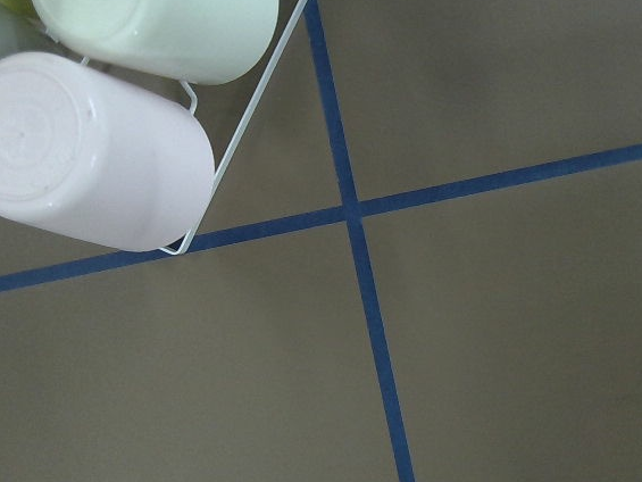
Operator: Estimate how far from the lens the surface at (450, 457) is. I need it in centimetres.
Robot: Maybe 33.6 centimetres.
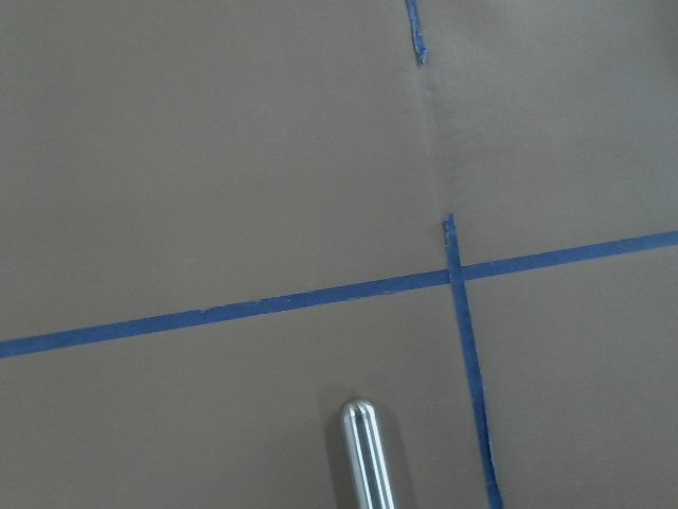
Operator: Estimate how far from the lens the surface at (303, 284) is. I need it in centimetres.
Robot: Maybe 31.8 centimetres.
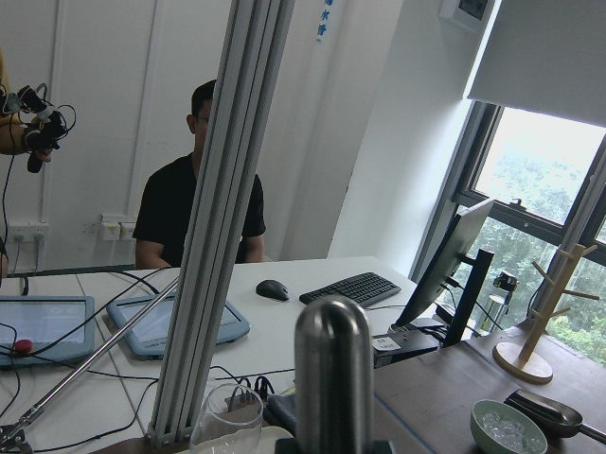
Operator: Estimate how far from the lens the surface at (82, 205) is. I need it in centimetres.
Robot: Maybe 236.2 centimetres.
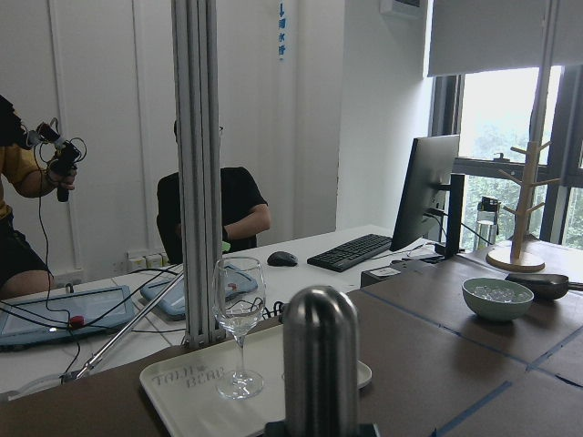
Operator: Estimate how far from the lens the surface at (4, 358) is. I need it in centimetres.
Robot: Maybe 88.6 centimetres.
